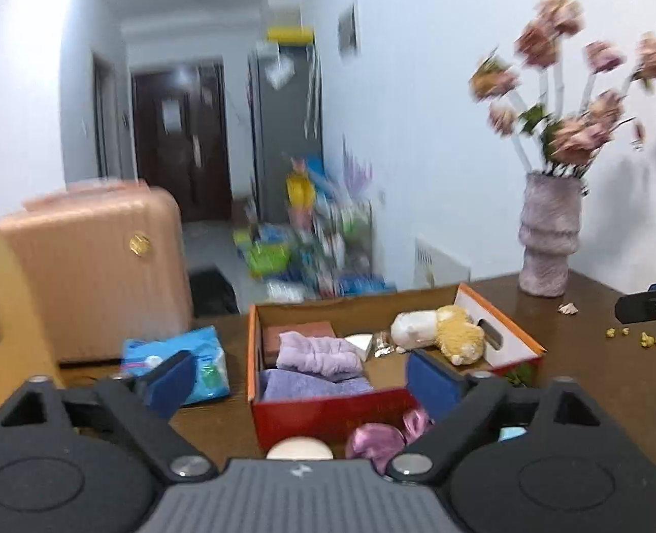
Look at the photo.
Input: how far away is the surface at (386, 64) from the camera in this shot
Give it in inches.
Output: About 66.5in.
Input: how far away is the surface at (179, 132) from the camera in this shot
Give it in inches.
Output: About 163.2in.
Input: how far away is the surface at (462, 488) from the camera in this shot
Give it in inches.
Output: About 2.1in.
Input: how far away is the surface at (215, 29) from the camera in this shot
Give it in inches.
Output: About 149.0in.
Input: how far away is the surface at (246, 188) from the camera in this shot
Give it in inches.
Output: About 179.0in.
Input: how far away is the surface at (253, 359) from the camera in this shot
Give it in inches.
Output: About 15.4in.
